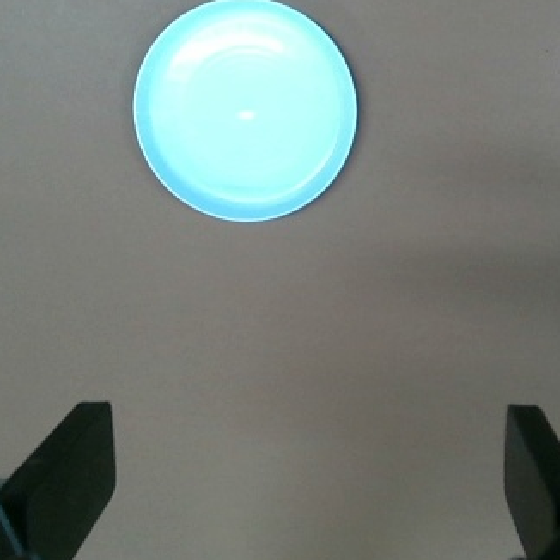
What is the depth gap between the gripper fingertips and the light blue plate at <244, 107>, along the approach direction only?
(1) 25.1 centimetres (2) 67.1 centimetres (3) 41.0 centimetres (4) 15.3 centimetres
3
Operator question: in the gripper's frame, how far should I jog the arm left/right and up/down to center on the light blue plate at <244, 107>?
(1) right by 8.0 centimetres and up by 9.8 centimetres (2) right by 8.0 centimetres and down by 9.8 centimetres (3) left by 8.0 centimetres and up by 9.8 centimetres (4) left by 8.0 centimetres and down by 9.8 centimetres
3
